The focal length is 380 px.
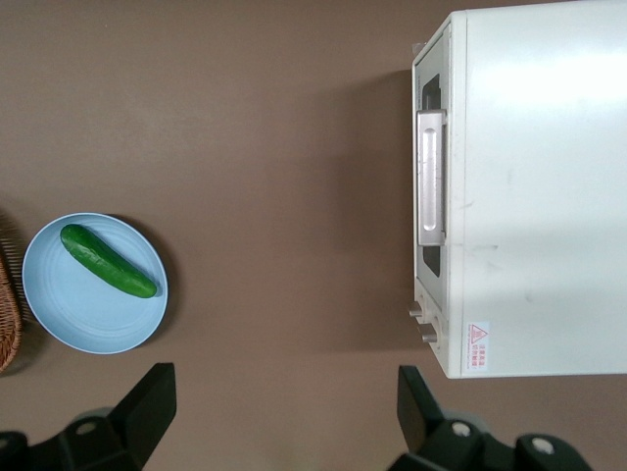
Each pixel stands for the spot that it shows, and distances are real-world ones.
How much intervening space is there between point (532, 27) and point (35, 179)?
673mm

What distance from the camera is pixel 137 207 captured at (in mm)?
575

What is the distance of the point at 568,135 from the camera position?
0.346 meters

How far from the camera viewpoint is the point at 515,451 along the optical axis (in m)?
0.094

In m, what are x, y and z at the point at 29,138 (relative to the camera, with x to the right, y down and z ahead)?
(-0.432, -0.146, 0.561)

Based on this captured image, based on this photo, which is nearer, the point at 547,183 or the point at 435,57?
the point at 547,183

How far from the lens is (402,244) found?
0.575 meters

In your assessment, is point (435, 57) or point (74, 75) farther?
point (74, 75)

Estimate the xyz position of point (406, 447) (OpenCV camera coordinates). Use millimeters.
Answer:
(150, 360, 637)

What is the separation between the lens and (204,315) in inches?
23.76

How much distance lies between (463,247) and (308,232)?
0.262 meters

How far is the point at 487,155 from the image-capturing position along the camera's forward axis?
35.0 centimetres

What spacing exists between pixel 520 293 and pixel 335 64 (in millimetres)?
384

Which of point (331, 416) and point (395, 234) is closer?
point (395, 234)

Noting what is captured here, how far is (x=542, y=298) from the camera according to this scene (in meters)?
0.375

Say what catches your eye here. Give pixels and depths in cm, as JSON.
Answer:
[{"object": "plate", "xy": [70, 313], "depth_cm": 60.0}, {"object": "door", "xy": [428, 263], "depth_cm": 47.0}]

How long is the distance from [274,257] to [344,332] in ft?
0.535

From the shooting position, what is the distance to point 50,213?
0.580 meters
